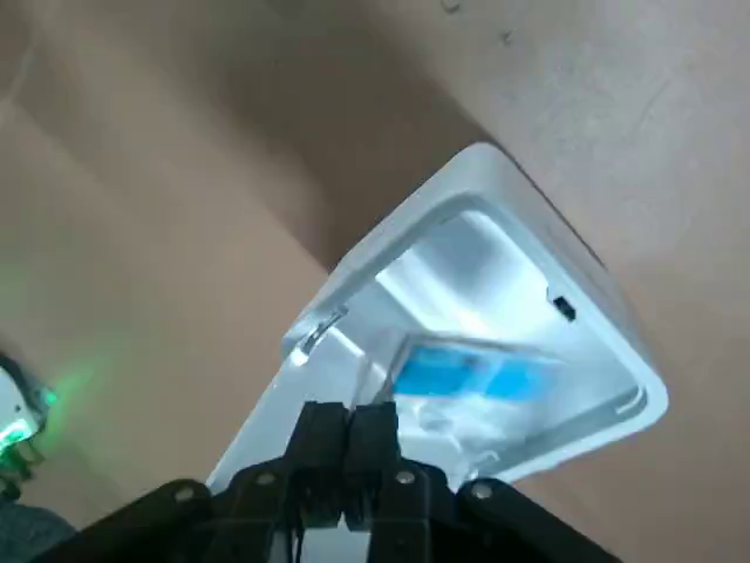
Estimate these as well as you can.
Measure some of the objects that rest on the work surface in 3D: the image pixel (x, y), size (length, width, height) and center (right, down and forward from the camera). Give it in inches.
white plastic box: [477, 250], [6.0, 5.5, 7.2], [2.0, 1.2, 9.6] in

